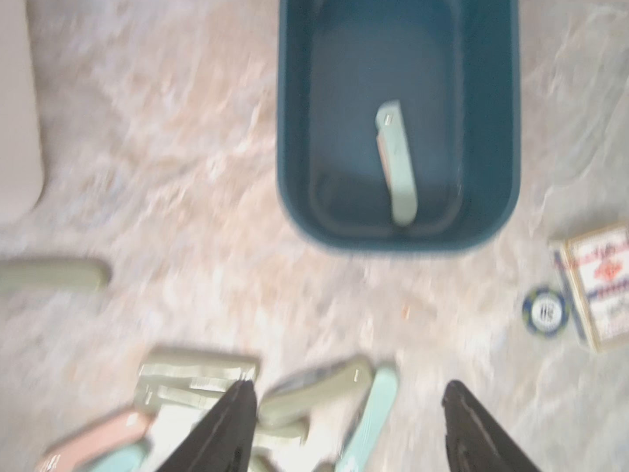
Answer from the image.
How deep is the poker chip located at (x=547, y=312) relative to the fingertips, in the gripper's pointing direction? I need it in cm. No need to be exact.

Around 14 cm.

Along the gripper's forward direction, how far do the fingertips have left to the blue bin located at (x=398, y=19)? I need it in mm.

Around 259 mm.

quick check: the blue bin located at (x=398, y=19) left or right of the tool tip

Right.

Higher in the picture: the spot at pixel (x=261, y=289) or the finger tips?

The spot at pixel (x=261, y=289).

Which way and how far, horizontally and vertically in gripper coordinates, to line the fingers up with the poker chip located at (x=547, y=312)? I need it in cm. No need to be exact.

Right: 18 cm and down: 9 cm.

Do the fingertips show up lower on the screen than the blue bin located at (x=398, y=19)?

Yes.

